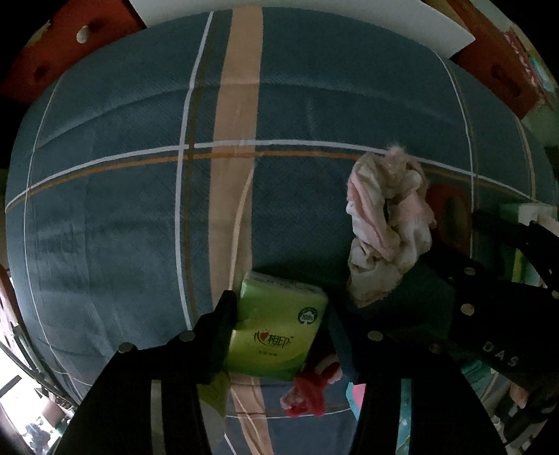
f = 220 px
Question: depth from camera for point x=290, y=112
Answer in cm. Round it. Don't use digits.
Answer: eleven centimetres

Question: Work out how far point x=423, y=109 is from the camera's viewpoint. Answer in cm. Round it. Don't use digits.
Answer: twelve centimetres

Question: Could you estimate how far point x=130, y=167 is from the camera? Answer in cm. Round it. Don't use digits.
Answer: eleven centimetres

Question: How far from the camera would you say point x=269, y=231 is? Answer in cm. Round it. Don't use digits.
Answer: twelve centimetres

